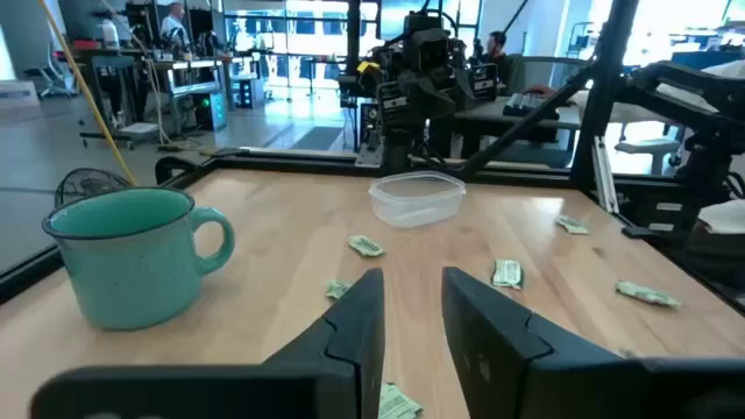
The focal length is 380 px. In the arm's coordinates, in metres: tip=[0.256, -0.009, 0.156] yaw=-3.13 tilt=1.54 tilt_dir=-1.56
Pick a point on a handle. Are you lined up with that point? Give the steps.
Handle: pixel (205, 214)
Going straight down, the gripper lands: below the image
Gap right in the image ≈ -0.170 m
Gap up in the image ≈ 0.242 m
Image right, in the arm's axes = (cos(yaw), sin(yaw)) = (cos(-3.13), sin(-3.13)) = (-1.000, -0.012)
Image up, in the arm's axes = (-sin(yaw), cos(yaw)) = (0.012, -1.000)
Move = gap right × image right + gap up × image up = -0.170 × (-1.000, -0.012) + 0.242 × (0.012, -1.000) = (0.173, -0.240) m
New position = tip + move = (0.256, -0.009) + (0.173, -0.240) = (0.429, -0.249) m
Length of the move = √(0.173² + (-0.240)²) = 0.296 m
Lined up (within 0.02 m)? 0.296 ≥ 0.02, so no
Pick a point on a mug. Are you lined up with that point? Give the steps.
Mug: pixel (133, 284)
Going straight down, the gripper lands: below the image
Gap right in the image ≈ -0.202 m
Gap up in the image ≈ 0.167 m
Image right, in the arm's axes = (cos(yaw), sin(yaw)) = (cos(-3.13), sin(-3.13)) = (-1.000, -0.012)
Image up, in the arm's axes = (-sin(yaw), cos(yaw)) = (0.012, -1.000)
Move = gap right × image right + gap up × image up = -0.202 × (-1.000, -0.012) + 0.167 × (0.012, -1.000) = (0.204, -0.165) m
New position = tip + move = (0.256, -0.009) + (0.204, -0.165) = (0.460, -0.174) m
Length of the move = √(0.204² + (-0.165)²) = 0.262 m
Lined up (within 0.02 m)? 0.262 ≥ 0.02, so no
